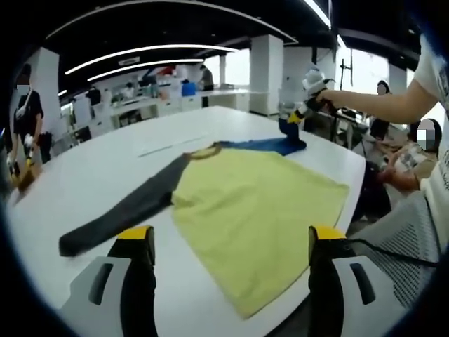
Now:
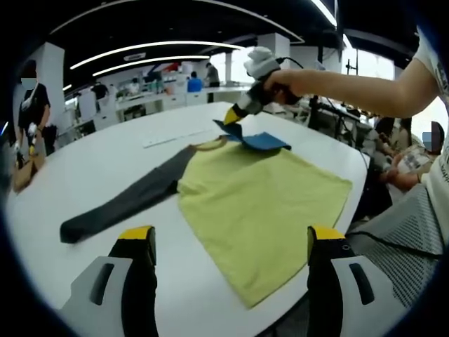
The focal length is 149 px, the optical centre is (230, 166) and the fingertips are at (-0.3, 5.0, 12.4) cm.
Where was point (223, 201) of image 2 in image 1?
[218, 212]
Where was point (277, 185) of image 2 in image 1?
[273, 193]
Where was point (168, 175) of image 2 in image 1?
[162, 186]
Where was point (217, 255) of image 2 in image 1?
[213, 267]
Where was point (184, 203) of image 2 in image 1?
[178, 215]
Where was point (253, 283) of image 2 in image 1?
[250, 293]
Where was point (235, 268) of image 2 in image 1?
[231, 279]
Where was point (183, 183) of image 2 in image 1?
[177, 194]
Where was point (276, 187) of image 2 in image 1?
[271, 195]
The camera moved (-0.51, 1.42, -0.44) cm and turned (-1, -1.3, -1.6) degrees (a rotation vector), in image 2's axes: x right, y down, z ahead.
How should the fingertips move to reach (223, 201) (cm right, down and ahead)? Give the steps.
In image 1: (218, 212)
Lens distortion: small
Without the rotation = (218, 212) rotated by (1, 1.3, 1.6) degrees = (220, 209)
Parallax in y = 209 - 201 = 8 px, too small to triangulate
Estimated depth ≈ 27.4 cm
Right of the camera ≈ -1.4 cm
Down from the camera ≈ 6.7 cm
From the fingertips = (right, down, depth) - fingertips = (-1.4, 6.7, 27.4) - (-0.3, 5.0, 12.4) = (-1.1, 1.7, 15.0) cm
Would closing now pinch that exact spot? no
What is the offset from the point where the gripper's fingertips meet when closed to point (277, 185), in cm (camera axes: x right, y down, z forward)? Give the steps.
In image 1: (273, 193)
Lens distortion: small
Without the rotation = (273, 193) rotated by (1, 1.3, 1.6) degrees = (276, 192)
Parallax in y = 192 - 185 = 7 px, too small to triangulate
Estimated depth ≈ 31.3 cm
Right of the camera ≈ 10.2 cm
Down from the camera ≈ 4.3 cm
From the fingertips = (right, down, depth) - fingertips = (10.2, 4.3, 31.3) - (-0.3, 5.0, 12.4) = (10.5, -0.7, 18.9) cm
Would closing now pinch that exact spot? no
